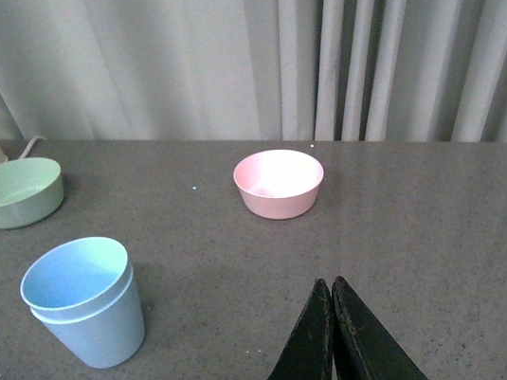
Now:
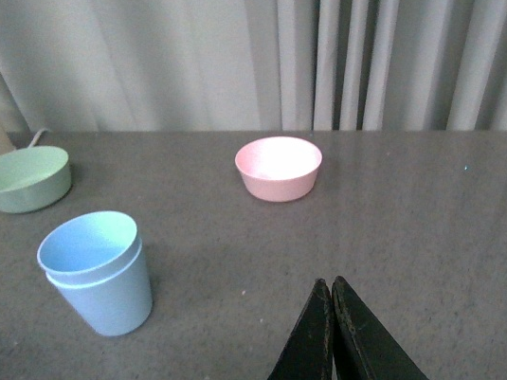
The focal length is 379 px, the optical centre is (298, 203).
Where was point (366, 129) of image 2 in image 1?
[369, 139]
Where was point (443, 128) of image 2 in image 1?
[448, 139]
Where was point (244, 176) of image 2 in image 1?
[243, 192]
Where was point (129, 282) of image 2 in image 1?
[119, 314]
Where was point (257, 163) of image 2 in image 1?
[256, 179]
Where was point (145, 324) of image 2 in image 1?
[136, 354]
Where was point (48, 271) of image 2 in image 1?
[33, 307]
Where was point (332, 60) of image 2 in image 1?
[334, 69]
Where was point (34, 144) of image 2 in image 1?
[26, 154]
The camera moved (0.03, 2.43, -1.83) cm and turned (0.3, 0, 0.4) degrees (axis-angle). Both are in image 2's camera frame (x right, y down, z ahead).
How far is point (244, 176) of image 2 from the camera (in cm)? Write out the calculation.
In image 1: (243, 192)
Lens distortion: small
With the camera's turn undone = (243, 192) rotated by (-0.3, 0, -0.4) degrees = (243, 194)
Disparity in y = 194 − 176 = 18 px
Pixels from centre = 194 − 203 = -9 px
Depth = (focal length × move down − pixels from centre × move ahead) / disparity = (379 × 2.43 − (-9) × (-1.83)) / 18 = (920.97 − 16.47) / 18 = 904.5 / 18 = 50.2 cm
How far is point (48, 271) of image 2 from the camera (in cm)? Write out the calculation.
In image 1: (33, 307)
Lens distortion: small
With the camera's turn undone = (33, 307) rotated by (-0.3, 0, -0.4) degrees = (33, 311)
Disparity in y = 311 − 271 = 40 px
Pixels from centre = 311 − 203 = 108 px
Depth = (focal length × move down − pixels from centre × move ahead) / disparity = (379 × 2.43 − 108 × (-1.83)) / 40 = (920.97 − (-197.64)) / 40 = 1118.61 / 40 = 28.0 cm
